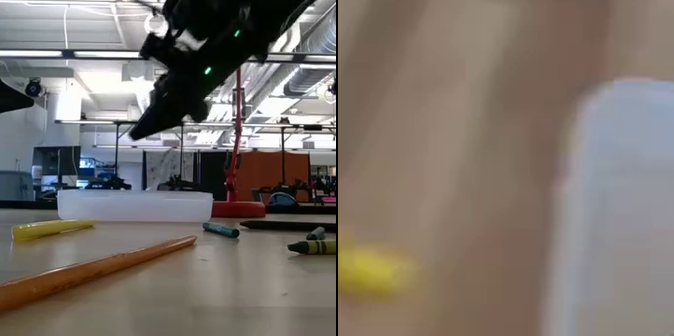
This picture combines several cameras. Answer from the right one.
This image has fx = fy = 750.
Along the camera's viewing axis, the surface at (522, 209) is 9.1 in out.
Along the camera's viewing axis, the surface at (536, 103) is 9.7 in out.
Along the camera's viewing axis, the surface at (573, 179) is 9.0 in out.
Along the camera's viewing axis, the surface at (586, 330) is 8.4 in out.
Along the camera's viewing axis, the surface at (487, 223) is 8.9 in out.
Along the camera's viewing axis, the surface at (441, 272) is 8.6 in out.
Measured from the camera, the surface at (663, 295) is 8.6 in away.
